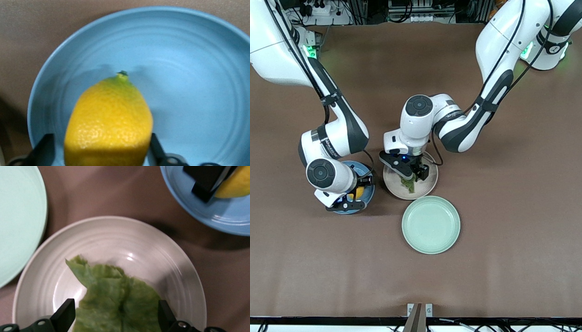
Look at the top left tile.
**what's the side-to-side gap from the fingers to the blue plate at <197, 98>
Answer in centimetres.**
7.9 centimetres to the right.

